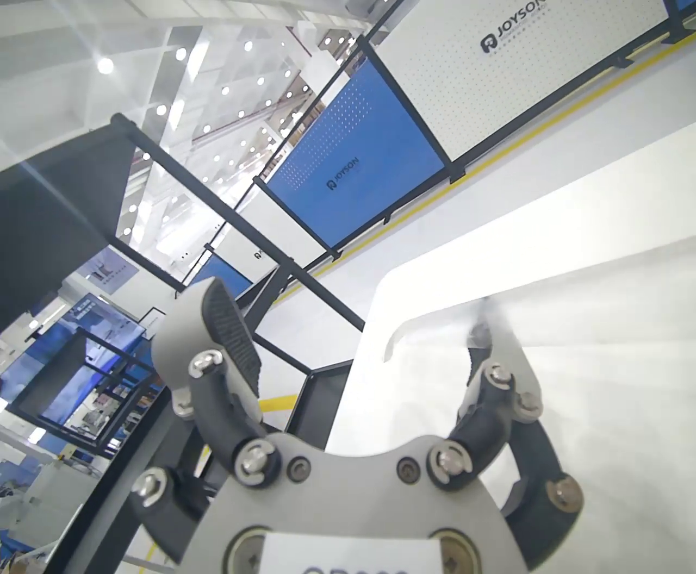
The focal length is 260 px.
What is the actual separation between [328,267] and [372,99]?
1605 mm

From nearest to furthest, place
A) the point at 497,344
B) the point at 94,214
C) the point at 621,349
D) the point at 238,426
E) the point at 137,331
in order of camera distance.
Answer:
the point at 238,426, the point at 497,344, the point at 621,349, the point at 94,214, the point at 137,331

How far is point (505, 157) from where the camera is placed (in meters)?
1.72

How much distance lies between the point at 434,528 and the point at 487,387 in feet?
0.14

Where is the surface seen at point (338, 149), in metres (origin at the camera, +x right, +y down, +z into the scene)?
(-0.130, -1.137, 2.108)

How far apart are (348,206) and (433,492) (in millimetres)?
2531

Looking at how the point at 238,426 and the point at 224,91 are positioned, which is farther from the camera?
the point at 224,91

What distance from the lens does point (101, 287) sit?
8.692ft

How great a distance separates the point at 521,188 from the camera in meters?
1.40

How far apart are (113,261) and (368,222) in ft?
9.38

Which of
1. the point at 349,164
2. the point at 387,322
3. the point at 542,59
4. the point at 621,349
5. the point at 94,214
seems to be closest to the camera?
the point at 621,349

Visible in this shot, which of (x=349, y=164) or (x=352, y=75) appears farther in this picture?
(x=349, y=164)

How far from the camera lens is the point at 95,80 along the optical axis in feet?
9.83

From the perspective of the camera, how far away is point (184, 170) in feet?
1.33

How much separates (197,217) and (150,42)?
2.43 metres

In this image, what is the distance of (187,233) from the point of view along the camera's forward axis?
14.431 ft

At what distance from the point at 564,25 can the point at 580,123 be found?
1.990 ft

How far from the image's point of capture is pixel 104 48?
109.20 inches

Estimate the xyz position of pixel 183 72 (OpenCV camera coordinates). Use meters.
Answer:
(-2.450, -3.074, 3.473)

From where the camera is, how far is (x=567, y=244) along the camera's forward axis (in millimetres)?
212

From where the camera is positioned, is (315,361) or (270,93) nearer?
(315,361)

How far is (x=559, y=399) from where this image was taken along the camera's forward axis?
0.497ft

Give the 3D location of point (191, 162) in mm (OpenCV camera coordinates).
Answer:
(-2880, -2218, 4448)
